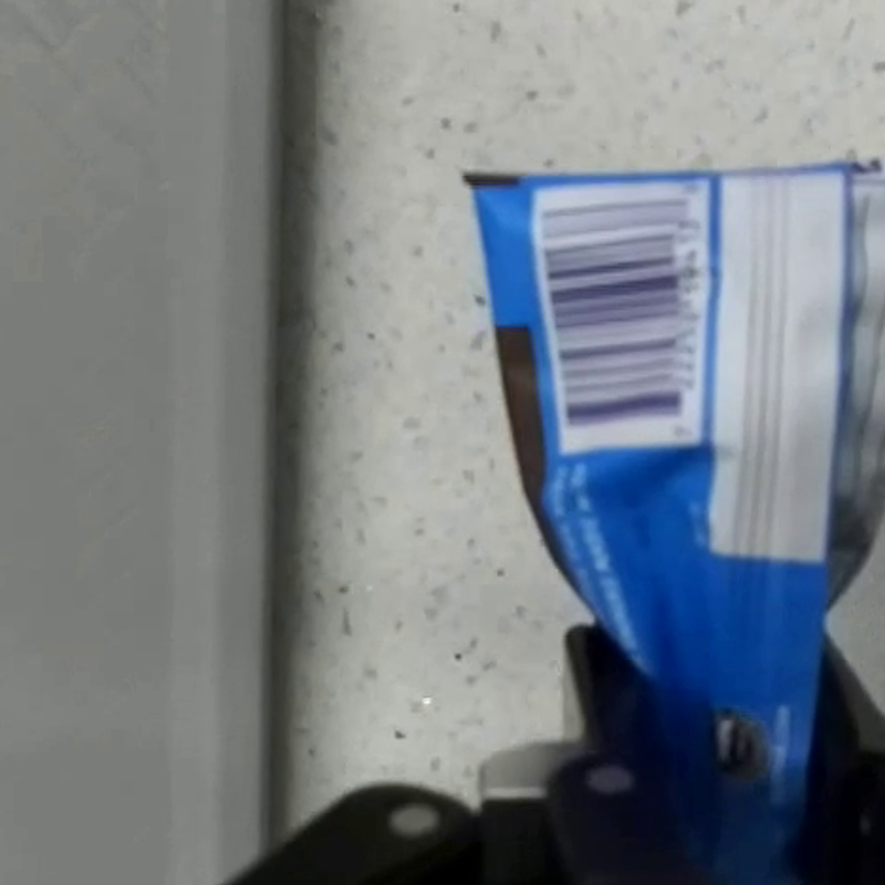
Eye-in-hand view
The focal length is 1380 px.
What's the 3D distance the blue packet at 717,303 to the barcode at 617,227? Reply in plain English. As the crow flies, the blue packet at 717,303 to the barcode at 617,227 is 0.013 m.
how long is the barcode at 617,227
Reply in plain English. Along its longest axis, the barcode at 617,227 measures 0.026 m.
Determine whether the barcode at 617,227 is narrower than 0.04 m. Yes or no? Yes.
